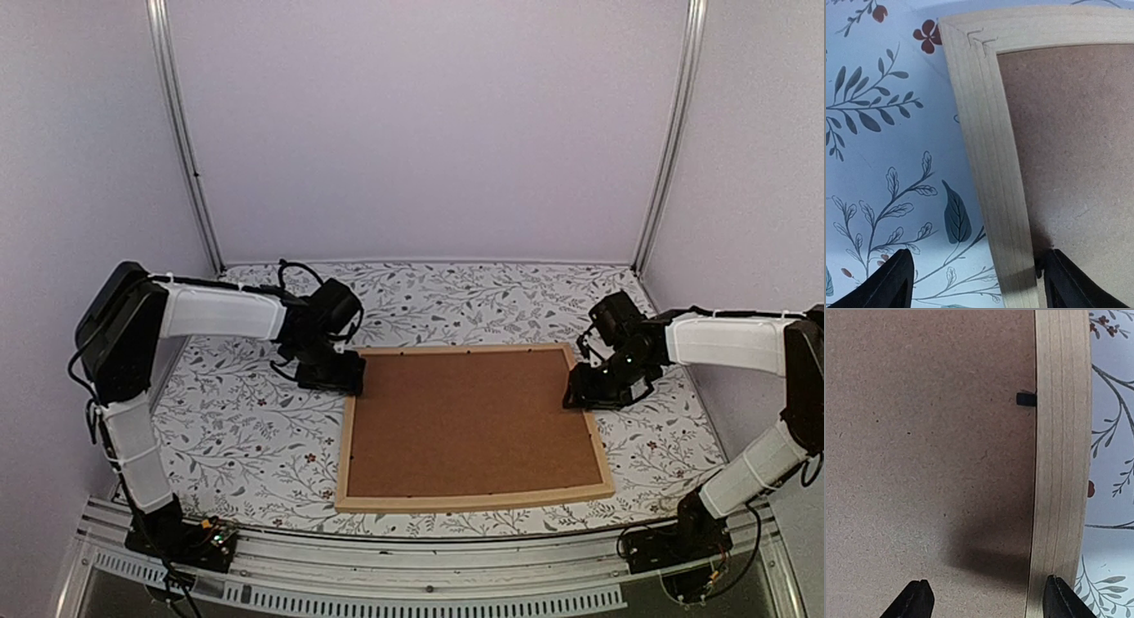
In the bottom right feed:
1. The backing board seen at (884, 422), left of the hand or right of it?
left
2. How far does the hand need to go straight ahead to be even with the rail seen at (1057, 422)?
2.1 cm
3. can u tell if the rail seen at (1057, 422) is left or right of gripper
right
